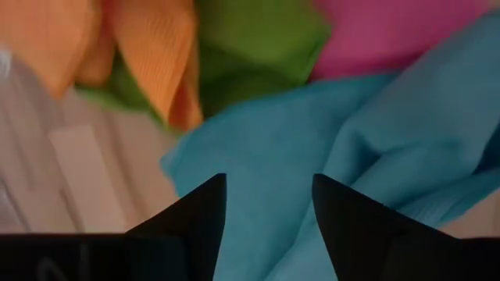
Need the left-right offset of the orange-yellow towel near [63, 34] wrt the fingertips.
[A] right by 98 mm
[B] left by 98 mm
B
what depth is the pink towel near [387, 30] at
[A] 134 mm
[B] 63 mm
[C] 285 mm
[D] 606 mm
A
Looking at this frame, should the TCP go left to align with the blue cloth near [396, 133]?
[A] No
[B] Yes
A
Tell me how to nudge the arm so it's aiming right at the pink towel near [387, 30].
[A] right by 63 mm / up by 66 mm
[B] right by 63 mm / down by 66 mm
[C] left by 63 mm / down by 66 mm
[D] left by 63 mm / up by 66 mm
A
Along the approach direction, how far must the gripper still advance to reach the orange-yellow towel near [63, 34]?
[A] 29 mm
[B] 59 mm
A
How far should I advance the hand so its fingertips are level with the blue cloth near [396, 133]?
[A] 33 mm
[B] 67 mm
A
